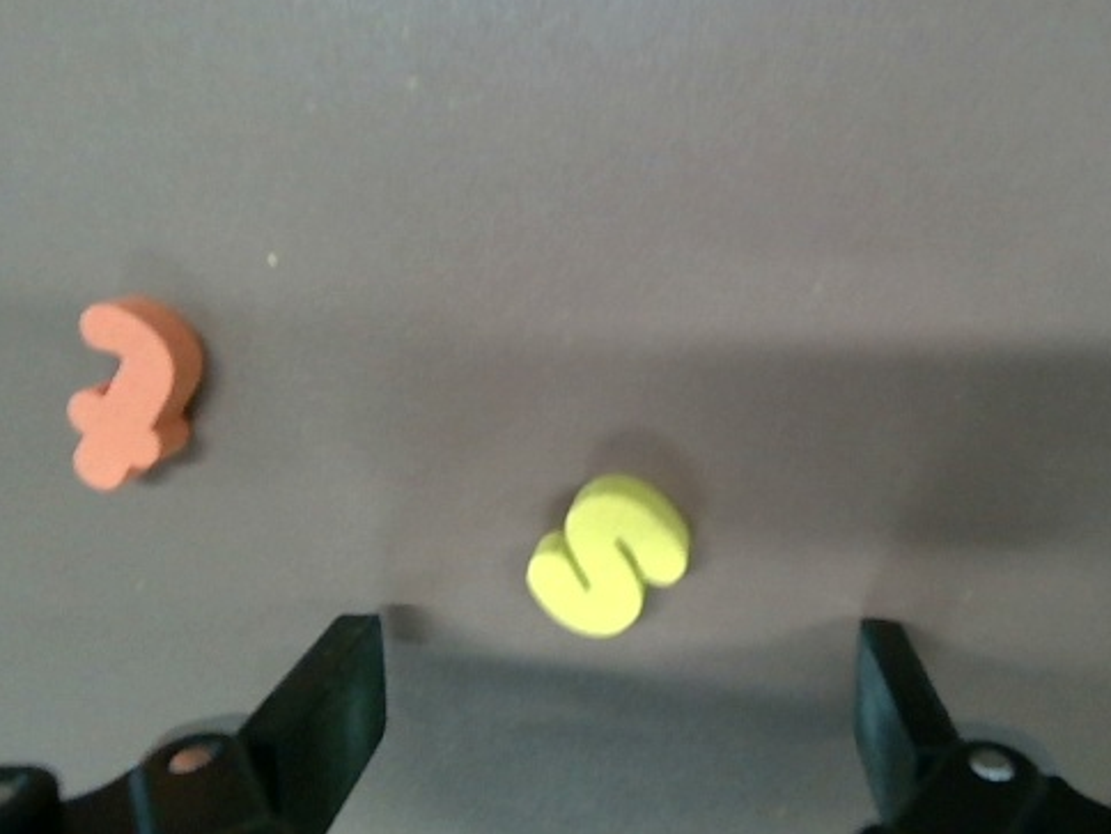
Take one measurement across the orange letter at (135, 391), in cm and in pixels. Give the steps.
Physical span ≈ 3.0 cm
Edge pixels: (124, 480), (148, 300)
Span in the image = sqrt((148 - 124)^2 + (480 - 300)^2) = 182 px
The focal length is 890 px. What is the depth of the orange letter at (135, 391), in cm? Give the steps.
Distance from the camera = focal length * physical span / span in the image = 890 * 3.0 / 182 = 14.7 cm
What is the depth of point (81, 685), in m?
0.163
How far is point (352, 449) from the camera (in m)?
0.149
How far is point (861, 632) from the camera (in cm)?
14.4
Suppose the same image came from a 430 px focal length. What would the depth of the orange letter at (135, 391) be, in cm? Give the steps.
Distance from the camera = focal length * physical span / span in the image = 430 * 3.0 / 182 = 7.1 cm
